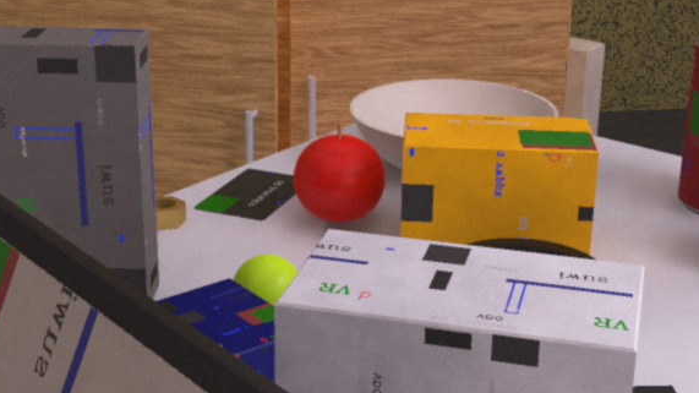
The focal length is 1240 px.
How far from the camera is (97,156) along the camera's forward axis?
679 mm

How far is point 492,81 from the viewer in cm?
198.9

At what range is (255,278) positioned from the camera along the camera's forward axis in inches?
26.82

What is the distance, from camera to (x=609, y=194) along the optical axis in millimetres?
896

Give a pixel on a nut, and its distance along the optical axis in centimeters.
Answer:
(170, 212), 82.2 centimeters

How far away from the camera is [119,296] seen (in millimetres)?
331

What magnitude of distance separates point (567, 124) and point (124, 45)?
0.299 meters

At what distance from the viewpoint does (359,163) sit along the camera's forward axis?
0.812m

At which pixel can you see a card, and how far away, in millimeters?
(251,195), 882 millimeters

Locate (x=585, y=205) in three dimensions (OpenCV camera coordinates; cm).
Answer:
(14.6, 0.5, 76.5)

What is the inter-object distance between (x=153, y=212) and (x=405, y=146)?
15.8 cm

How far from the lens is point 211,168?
182.5 cm

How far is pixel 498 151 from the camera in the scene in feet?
2.481

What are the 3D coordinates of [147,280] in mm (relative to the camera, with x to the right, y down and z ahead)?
(-115, 48, 710)

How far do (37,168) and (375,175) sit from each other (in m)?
0.232
